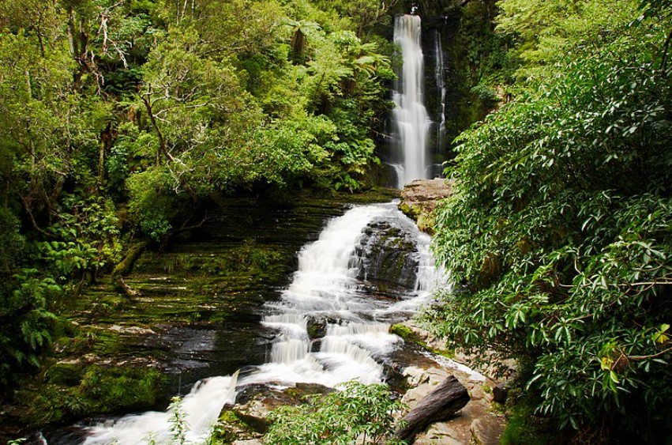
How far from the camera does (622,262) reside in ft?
8.26

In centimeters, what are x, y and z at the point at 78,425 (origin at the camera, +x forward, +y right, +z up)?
(618, -421, -332)

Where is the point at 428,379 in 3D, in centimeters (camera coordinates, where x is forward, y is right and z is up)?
(614, 150, -256)

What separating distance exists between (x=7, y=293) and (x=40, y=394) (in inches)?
81.1

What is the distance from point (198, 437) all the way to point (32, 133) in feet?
22.0

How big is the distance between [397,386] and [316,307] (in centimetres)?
330

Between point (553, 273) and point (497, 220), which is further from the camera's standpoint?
point (497, 220)

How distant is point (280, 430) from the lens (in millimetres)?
3875

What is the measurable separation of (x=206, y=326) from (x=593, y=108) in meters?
7.79

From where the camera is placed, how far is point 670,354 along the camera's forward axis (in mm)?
2432

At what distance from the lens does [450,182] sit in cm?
1490

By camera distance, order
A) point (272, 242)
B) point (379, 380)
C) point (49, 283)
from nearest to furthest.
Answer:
point (379, 380) → point (49, 283) → point (272, 242)

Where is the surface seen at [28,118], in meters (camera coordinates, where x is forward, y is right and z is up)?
(7.33, -5.96, 2.02)

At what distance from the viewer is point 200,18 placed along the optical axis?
454 inches

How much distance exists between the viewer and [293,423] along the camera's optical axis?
12.8 ft

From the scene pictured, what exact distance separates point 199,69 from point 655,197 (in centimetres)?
954

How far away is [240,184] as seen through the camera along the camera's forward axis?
12.4m

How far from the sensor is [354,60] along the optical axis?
1786cm

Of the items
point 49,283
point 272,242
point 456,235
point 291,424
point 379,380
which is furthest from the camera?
point 272,242

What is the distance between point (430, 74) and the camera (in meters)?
23.2

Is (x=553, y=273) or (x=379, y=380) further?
(x=379, y=380)

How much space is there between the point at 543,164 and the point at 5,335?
8.96 m

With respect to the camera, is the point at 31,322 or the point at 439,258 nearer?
the point at 439,258
